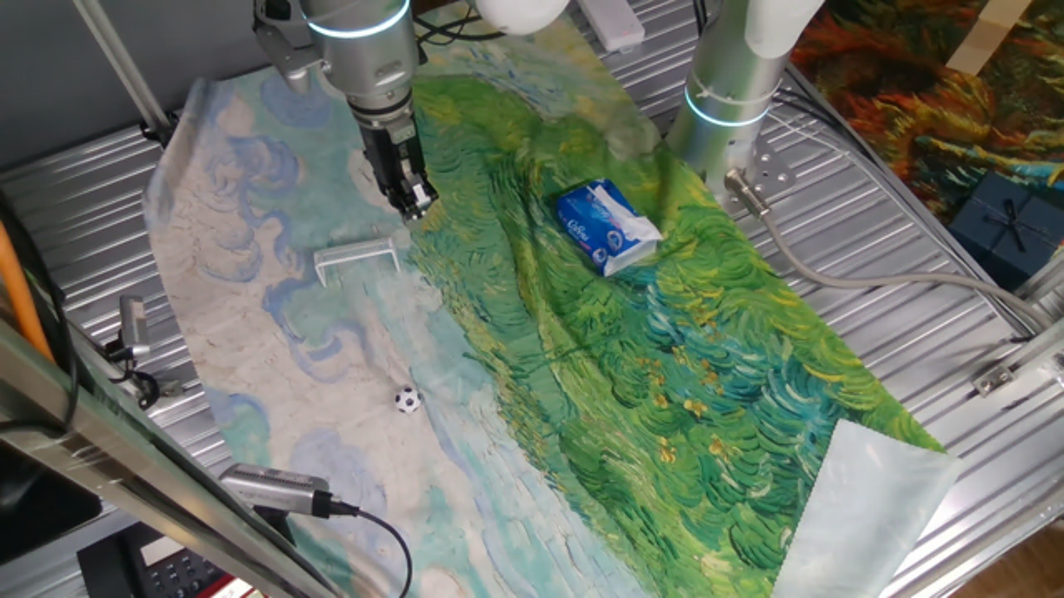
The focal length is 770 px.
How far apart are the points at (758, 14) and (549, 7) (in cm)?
36.1
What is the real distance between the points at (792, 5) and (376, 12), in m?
0.500
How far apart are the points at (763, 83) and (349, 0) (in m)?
0.586
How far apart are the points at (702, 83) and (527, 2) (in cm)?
48.4
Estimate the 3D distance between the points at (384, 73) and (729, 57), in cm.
47.7
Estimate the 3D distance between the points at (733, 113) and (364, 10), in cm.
57.6
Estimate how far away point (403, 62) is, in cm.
74.8
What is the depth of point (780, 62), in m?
0.999
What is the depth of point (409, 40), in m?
0.744
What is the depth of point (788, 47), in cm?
98.0
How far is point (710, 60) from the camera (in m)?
1.017
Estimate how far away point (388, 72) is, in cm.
74.3
